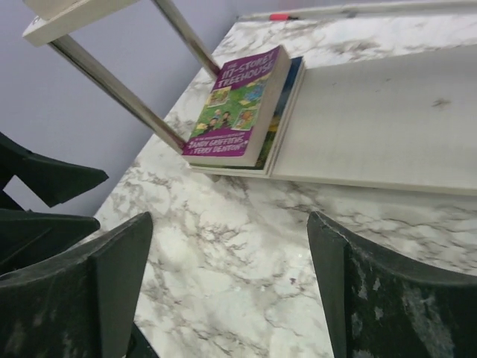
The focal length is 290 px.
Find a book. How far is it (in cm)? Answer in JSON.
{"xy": [227, 137], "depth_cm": 42.6}
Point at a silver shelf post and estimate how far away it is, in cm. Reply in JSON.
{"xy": [179, 20], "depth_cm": 44.3}
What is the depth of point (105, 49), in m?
0.648
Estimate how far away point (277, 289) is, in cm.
40.1
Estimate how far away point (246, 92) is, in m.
0.452
